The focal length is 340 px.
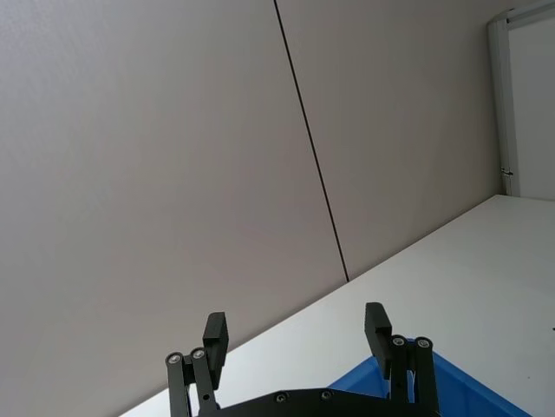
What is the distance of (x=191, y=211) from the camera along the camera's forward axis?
18.08 inches

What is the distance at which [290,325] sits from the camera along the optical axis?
53.8cm

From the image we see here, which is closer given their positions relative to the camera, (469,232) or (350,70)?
(350,70)

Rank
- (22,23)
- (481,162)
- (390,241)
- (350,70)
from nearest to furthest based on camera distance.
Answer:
(22,23), (350,70), (390,241), (481,162)

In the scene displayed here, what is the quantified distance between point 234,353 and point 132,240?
229mm

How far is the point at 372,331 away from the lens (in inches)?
6.32

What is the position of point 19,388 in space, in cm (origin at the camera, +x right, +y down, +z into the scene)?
(-29.9, 21.3, 39.1)

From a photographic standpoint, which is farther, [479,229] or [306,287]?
[479,229]

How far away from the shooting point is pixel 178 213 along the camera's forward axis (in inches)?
17.80

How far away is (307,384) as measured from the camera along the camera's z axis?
42.0 cm

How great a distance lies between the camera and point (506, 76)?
629 millimetres

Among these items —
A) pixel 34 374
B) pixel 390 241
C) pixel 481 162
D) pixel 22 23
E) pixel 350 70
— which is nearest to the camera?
pixel 22 23

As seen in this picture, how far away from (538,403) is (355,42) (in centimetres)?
51.1

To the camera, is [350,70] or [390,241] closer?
[350,70]

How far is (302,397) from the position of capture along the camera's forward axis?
0.386ft

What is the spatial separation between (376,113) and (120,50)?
0.40m

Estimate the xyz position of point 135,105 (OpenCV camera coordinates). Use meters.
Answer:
(-0.174, -0.119, 0.413)

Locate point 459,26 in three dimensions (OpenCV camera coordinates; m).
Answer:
(0.337, -0.331, 0.633)

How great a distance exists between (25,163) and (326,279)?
1.467 feet

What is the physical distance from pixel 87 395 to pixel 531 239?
2.296 feet

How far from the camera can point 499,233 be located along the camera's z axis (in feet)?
1.99

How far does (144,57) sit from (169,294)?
30.4 centimetres

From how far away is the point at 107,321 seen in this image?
1.401 feet
